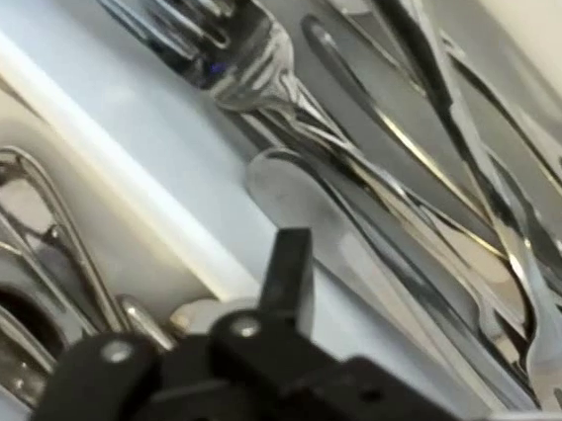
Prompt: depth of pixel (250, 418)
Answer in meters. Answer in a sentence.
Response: Pixel (250, 418) appears at a camera distance of 0.117 m.

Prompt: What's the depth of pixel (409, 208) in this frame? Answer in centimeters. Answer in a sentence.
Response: Pixel (409, 208) lies at roughly 18.8 cm from the camera.

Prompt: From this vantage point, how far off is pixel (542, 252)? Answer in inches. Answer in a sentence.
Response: The distance from the camera to pixel (542, 252) is 7.4 in.

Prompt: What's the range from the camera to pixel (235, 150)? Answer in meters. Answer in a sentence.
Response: Pixel (235, 150) sits 0.184 m from the camera.

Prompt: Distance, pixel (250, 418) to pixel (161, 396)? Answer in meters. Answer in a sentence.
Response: distance from pixel (250, 418) to pixel (161, 396) is roughly 0.015 m

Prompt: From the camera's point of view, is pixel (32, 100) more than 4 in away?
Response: yes

